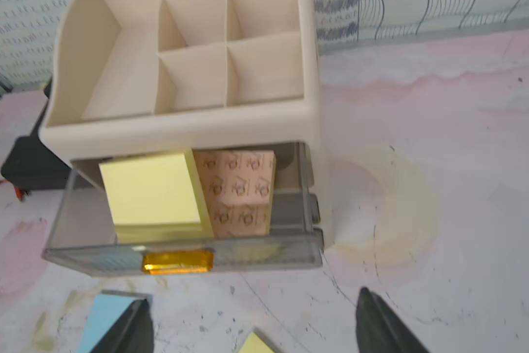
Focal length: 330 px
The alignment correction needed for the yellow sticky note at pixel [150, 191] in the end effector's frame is 0.075 m left and 0.058 m down.
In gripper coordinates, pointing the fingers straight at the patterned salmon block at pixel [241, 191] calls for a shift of 0.010 m left and 0.074 m down.
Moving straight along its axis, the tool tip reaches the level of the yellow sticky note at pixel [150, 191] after 0.133 m.
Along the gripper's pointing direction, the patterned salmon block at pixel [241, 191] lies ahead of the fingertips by 0.156 m.
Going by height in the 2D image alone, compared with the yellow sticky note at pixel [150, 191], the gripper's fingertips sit lower.
